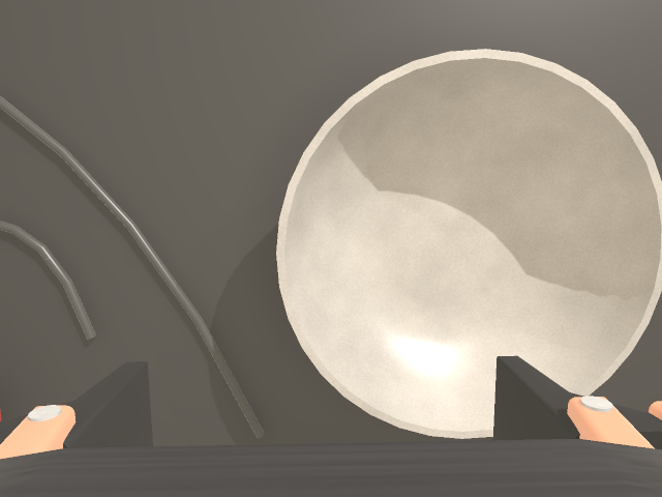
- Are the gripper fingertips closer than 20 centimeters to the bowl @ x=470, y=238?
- yes
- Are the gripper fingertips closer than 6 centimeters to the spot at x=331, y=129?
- no
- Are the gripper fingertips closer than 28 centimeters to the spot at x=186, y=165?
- yes
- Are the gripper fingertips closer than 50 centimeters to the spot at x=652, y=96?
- yes
